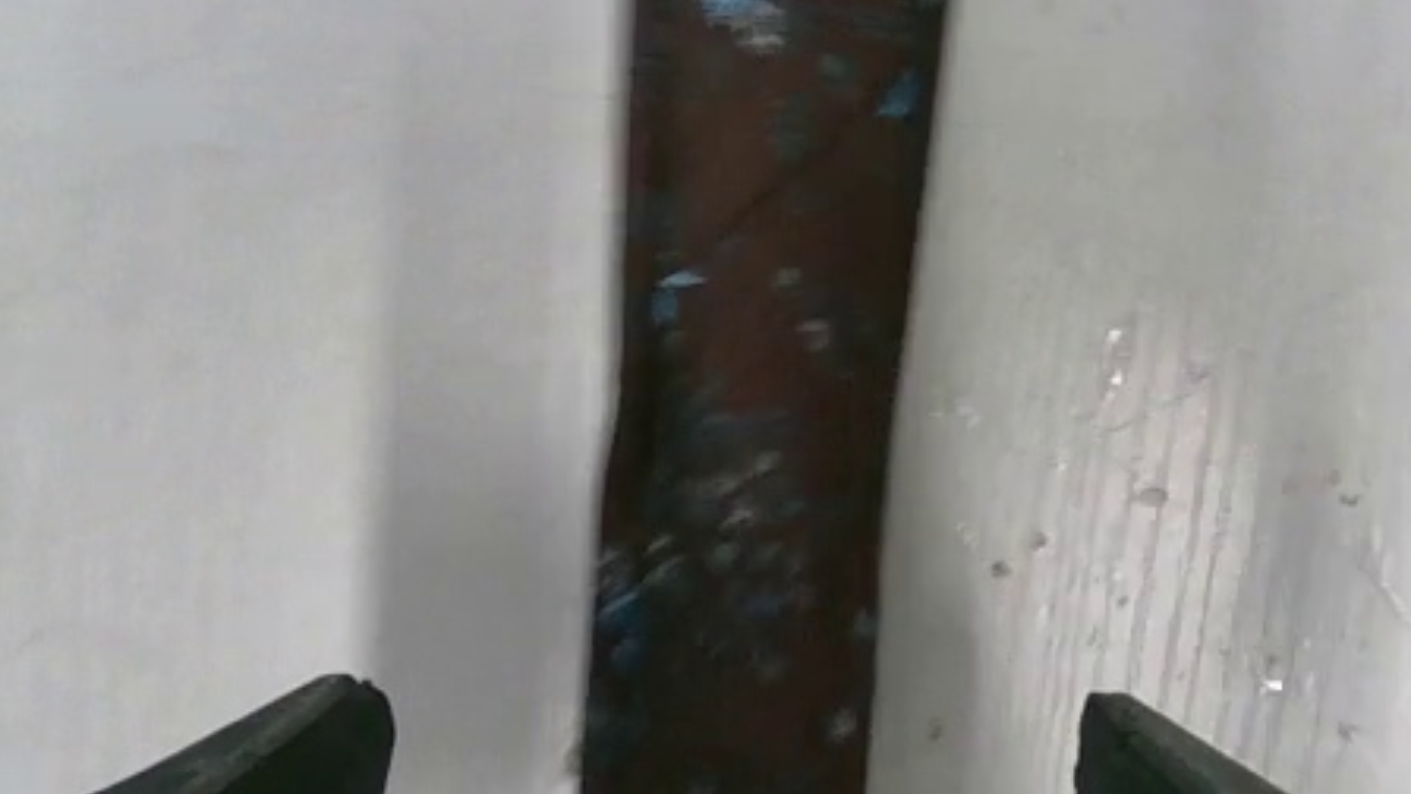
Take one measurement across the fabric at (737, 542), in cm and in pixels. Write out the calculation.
Real span ≈ 3.7 cm
Edge pixels: (604, 533), (877, 552)
Span in pixels = sqrt((877 - 604)^2 + (552 - 533)^2) = 274 px
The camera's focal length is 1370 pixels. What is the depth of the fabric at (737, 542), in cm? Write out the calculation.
Distance = focal length * real span / span in pixels = 1370 * 3.7 / 274 = 18.5 cm
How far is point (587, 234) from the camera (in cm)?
18.0
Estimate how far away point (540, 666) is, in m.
0.188
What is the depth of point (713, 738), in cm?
18.1
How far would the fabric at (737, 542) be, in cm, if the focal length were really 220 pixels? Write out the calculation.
Distance = focal length * real span / span in pixels = 220 * 3.7 / 274 = 3.0 cm
